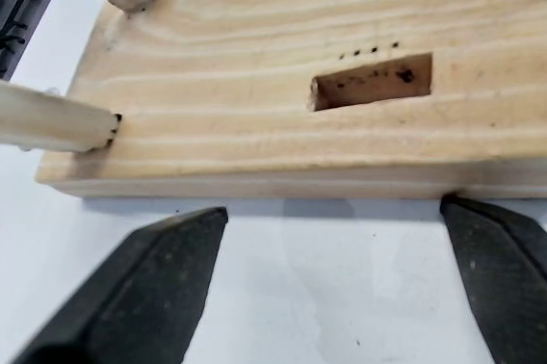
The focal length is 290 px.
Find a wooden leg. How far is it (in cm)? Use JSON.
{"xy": [32, 118], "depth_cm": 11.4}
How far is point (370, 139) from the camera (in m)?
0.09
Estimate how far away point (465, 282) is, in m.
0.08
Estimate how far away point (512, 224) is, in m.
0.07
